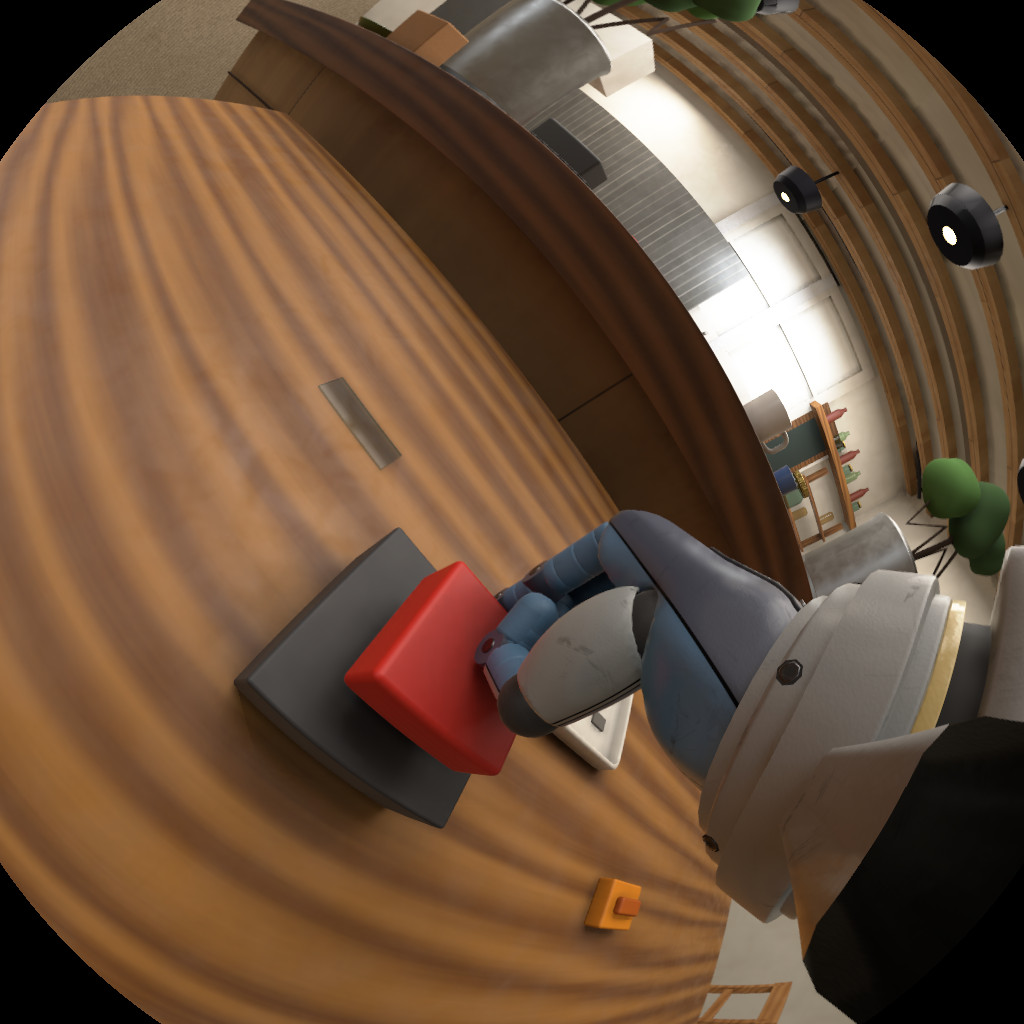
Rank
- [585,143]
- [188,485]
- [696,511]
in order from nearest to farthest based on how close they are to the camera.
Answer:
[188,485] < [696,511] < [585,143]

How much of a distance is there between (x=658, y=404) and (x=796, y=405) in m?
3.787

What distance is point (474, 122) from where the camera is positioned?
1.046 ft

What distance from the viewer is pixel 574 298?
49.5 cm

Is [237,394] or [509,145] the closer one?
[237,394]

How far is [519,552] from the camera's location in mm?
317

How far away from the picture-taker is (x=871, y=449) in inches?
107.71

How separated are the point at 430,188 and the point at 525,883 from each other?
86.5 cm

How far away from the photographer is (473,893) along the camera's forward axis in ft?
0.460

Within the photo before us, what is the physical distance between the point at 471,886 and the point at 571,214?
0.651m

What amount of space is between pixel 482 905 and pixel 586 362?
63.6cm

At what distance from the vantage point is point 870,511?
2989 millimetres

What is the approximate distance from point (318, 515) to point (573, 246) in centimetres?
43.7

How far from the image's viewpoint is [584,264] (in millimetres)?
399

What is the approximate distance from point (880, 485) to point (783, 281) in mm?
2574

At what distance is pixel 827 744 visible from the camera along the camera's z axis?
2.5 cm

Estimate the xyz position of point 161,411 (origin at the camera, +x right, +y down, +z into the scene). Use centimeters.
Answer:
(-18.6, -5.3, 13.2)

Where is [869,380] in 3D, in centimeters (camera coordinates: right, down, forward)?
(370.6, -136.3, 243.8)

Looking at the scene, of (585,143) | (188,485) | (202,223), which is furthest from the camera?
(585,143)

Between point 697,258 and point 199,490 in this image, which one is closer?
point 199,490

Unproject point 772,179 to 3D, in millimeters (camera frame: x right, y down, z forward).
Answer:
(2457, -3136, 1887)

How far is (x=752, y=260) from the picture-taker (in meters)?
2.445

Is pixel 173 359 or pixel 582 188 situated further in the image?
pixel 582 188
